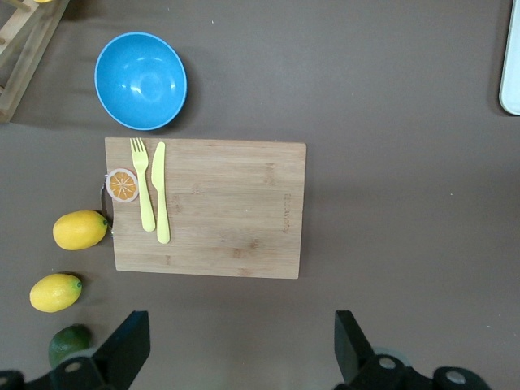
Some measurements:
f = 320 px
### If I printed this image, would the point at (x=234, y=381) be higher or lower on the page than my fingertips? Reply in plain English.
In the image, the point at (x=234, y=381) appears lower than the fingertips.

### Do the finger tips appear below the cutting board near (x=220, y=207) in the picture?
Yes.

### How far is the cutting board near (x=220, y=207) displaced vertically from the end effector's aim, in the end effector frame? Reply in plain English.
Seen from the wrist camera, the cutting board sits off the gripper axis vertically, at 1.4 centimetres up.

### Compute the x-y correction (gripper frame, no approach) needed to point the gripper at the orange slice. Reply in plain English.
In the wrist camera view, aligning the jaws with the orange slice takes a move of 22.7 centimetres left and 5.4 centimetres up.

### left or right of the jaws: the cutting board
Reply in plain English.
With respect to the fingers, the cutting board is located on the left.

